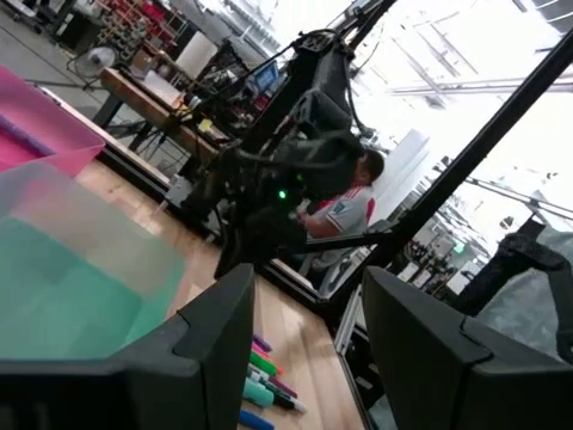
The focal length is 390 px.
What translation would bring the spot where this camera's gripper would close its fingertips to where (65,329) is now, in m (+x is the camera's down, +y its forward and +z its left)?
(0.079, 0.220, 0.201)

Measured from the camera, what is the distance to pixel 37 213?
413 millimetres

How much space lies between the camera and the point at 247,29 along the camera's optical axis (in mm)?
4734

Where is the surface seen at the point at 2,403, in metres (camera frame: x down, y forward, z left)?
(0.017, 0.035, 0.026)

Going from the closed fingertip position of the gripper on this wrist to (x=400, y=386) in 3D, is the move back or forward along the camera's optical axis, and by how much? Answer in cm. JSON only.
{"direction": "back", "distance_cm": 2.6}

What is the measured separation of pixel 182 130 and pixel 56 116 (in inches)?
46.99

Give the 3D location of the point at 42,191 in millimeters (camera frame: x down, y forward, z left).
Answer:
(-25, 406, 260)

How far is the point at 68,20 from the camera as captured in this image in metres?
4.889

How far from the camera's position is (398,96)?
4.991 m

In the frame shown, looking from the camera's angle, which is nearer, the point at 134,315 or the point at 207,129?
the point at 134,315

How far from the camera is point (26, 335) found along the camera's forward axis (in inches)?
11.72

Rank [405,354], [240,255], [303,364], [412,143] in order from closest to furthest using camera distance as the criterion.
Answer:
[405,354], [240,255], [303,364], [412,143]

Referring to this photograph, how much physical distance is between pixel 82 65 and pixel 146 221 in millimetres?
5251

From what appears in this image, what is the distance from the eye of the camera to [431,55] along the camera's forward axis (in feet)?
15.207

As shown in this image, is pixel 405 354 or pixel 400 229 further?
pixel 400 229

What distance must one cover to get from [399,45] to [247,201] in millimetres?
5040

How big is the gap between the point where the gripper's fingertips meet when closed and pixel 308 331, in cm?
64.5

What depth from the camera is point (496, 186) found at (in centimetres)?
456.6

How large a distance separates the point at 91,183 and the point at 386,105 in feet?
16.081

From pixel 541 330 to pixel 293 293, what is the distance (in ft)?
6.392

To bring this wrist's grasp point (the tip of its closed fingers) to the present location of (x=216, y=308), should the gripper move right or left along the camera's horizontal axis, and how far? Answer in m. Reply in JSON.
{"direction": "left", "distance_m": 0.022}

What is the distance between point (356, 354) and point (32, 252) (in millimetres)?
719

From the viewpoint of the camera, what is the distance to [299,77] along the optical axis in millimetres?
694

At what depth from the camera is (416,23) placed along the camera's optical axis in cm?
434.7

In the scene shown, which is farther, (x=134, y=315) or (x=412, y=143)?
(x=412, y=143)

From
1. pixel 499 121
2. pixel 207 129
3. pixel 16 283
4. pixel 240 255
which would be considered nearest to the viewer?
pixel 16 283

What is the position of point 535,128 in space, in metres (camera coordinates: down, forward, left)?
(-0.859, 3.855, -2.471)
